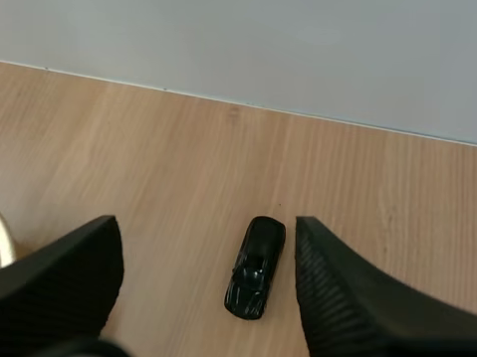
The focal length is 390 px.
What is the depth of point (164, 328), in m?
0.26
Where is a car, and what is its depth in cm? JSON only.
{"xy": [261, 249], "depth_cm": 26.1}
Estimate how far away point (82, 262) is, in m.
0.10
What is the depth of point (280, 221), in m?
0.29
